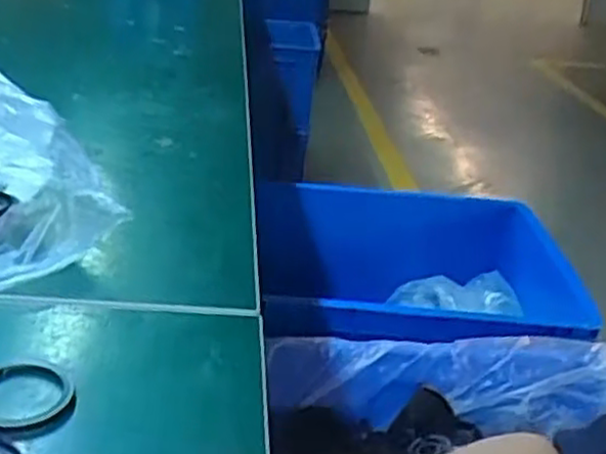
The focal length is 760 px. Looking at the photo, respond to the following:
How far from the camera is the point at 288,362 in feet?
2.948

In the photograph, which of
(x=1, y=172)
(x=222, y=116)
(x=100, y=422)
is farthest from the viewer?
(x=222, y=116)

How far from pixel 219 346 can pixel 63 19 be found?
2.353 feet

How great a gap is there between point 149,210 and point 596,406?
664 mm

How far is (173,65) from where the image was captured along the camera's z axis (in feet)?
2.762

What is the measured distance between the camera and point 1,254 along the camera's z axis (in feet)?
1.490

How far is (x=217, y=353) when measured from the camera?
15.81 inches

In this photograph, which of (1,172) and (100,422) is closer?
(100,422)

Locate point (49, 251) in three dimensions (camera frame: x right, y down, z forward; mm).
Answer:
(-160, 15, 468)

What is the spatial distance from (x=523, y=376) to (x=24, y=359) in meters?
0.711

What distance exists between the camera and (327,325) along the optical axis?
3.233 feet

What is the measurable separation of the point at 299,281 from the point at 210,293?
877 mm

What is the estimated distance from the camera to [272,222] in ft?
4.031

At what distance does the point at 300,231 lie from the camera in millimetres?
1276

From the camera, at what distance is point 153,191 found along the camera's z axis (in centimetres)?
55.4

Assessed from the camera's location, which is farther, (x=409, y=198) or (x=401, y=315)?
(x=409, y=198)

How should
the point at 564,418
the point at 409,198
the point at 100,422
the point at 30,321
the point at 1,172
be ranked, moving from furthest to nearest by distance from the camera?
the point at 409,198
the point at 564,418
the point at 1,172
the point at 30,321
the point at 100,422

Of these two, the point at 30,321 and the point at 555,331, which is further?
the point at 555,331

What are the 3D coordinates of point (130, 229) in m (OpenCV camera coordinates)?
(-0.112, 0.002, 0.483)

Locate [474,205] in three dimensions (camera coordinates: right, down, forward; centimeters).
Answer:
(30.3, -3.9, 137.7)

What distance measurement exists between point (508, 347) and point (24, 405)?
0.724 meters

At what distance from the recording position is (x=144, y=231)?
492 millimetres

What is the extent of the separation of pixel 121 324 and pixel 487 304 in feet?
3.279
